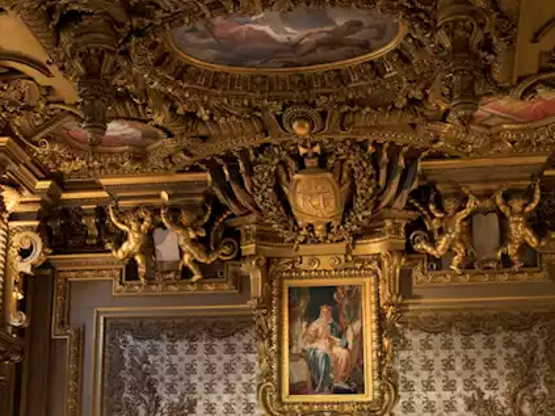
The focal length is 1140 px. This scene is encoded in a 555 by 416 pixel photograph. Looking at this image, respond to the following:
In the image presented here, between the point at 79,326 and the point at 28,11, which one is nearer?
the point at 28,11

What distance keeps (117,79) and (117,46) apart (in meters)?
1.18

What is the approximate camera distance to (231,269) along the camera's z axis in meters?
19.2

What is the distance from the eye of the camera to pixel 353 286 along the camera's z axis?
18.9 meters

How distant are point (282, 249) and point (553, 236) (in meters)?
4.25

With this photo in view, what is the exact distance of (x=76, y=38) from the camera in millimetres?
12831

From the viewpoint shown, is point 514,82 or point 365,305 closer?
point 514,82

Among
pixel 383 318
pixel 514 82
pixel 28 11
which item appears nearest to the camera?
pixel 28 11

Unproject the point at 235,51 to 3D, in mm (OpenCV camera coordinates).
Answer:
(-543, -1973, 14514)

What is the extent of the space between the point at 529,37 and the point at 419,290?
585 centimetres

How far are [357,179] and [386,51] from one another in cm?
363

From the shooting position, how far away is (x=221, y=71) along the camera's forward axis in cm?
1494

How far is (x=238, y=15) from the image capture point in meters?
13.4

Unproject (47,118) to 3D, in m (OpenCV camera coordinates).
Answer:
(-3.24, -1.26, 15.89)

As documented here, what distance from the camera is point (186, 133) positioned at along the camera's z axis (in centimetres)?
1632

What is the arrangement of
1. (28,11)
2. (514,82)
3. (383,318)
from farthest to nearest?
(383,318) → (514,82) → (28,11)

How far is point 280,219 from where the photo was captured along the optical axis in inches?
719

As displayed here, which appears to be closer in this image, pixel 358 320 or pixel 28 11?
pixel 28 11

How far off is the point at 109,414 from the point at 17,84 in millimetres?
6369

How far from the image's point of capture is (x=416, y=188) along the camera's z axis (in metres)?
18.7

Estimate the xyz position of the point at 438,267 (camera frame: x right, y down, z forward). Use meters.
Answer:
(2.57, 0.96, 18.89)

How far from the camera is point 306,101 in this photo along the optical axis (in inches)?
611

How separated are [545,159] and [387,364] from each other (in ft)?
13.1
